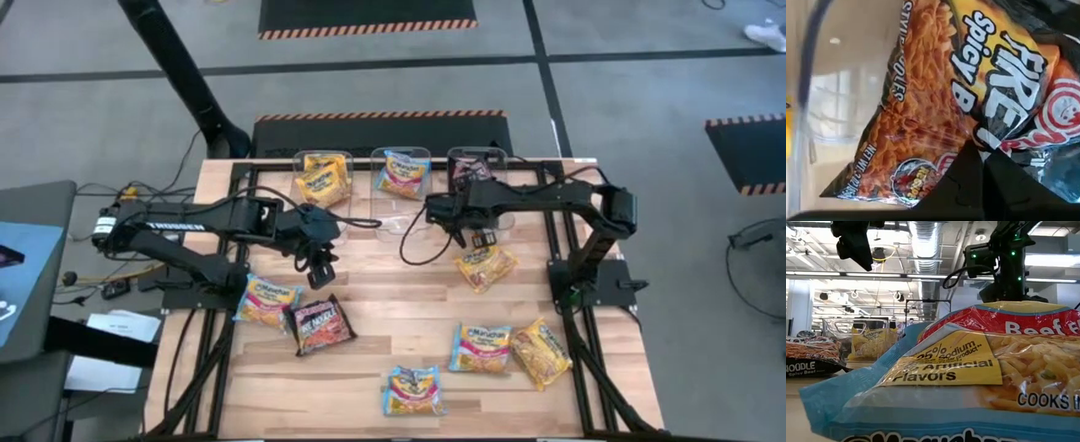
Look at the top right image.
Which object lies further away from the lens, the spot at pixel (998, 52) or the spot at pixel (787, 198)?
spot at pixel (787, 198)

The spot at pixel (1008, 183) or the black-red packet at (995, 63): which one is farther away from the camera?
black-red packet at (995, 63)

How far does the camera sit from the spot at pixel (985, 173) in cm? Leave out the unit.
8.0

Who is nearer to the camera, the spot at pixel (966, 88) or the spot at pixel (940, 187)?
spot at pixel (940, 187)

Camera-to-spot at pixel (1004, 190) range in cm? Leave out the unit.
6.6

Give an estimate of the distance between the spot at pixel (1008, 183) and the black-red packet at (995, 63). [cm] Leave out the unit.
4.0

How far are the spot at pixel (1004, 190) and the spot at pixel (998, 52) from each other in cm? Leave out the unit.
4.5

